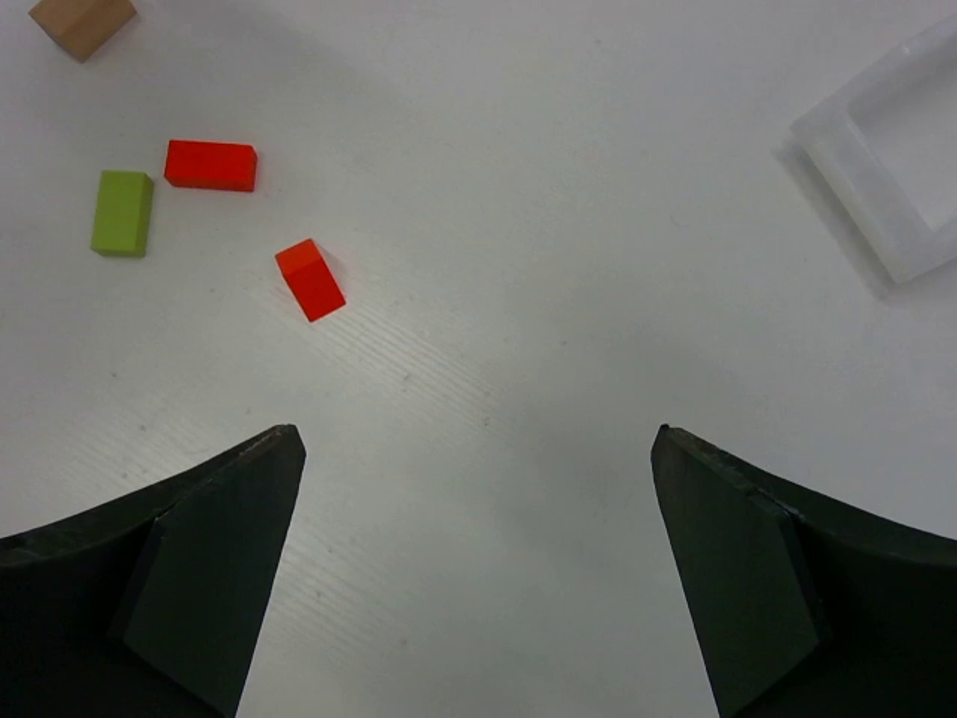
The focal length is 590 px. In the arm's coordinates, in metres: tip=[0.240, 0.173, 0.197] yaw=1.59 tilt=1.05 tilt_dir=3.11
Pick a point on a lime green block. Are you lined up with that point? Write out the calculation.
Lime green block: pixel (124, 201)
Going straight down, the gripper lands at: (452, 457)
Offset right in the picture ~ -0.193 m
Offset up in the picture ~ 0.149 m
Picture right, in the arm's axes = (cos(yaw), sin(yaw)) = (cos(1.59), sin(1.59)) = (-0.019, 1.000)
Picture up, in the arm's axes = (-sin(yaw), cos(yaw)) = (-1.000, -0.019)
Move = offset right * picture right + offset up * picture up = -0.193 * (-0.019, 1.000) + 0.149 * (-1.000, -0.019) = (-0.145, -0.196) m
Target = tip + move = (0.240, 0.173) + (-0.145, -0.196) = (0.095, -0.023) m
Distance to move = sqrt((-0.145)**2 + (-0.196)**2) = 0.244 m
Lined up (within 0.02 m)? 0.244 >= 0.02, so no
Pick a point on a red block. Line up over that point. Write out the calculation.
Red block: pixel (201, 165)
Going straight down, the gripper lands at: (452, 457)
Offset right in the picture ~ -0.151 m
Offset up in the picture ~ 0.172 m
Picture right, in the arm's axes = (cos(yaw), sin(yaw)) = (cos(1.59), sin(1.59)) = (-0.019, 1.000)
Picture up, in the arm's axes = (-sin(yaw), cos(yaw)) = (-1.000, -0.019)
Move = offset right * picture right + offset up * picture up = -0.151 * (-0.019, 1.000) + 0.172 * (-1.000, -0.019) = (-0.169, -0.154) m
Target = tip + move = (0.240, 0.173) + (-0.169, -0.154) = (0.071, 0.019) m
Distance to move = sqrt((-0.169)**2 + (-0.154)**2) = 0.229 m
Lined up to begin with (within 0.02 m)? 0.229 >= 0.02, so no
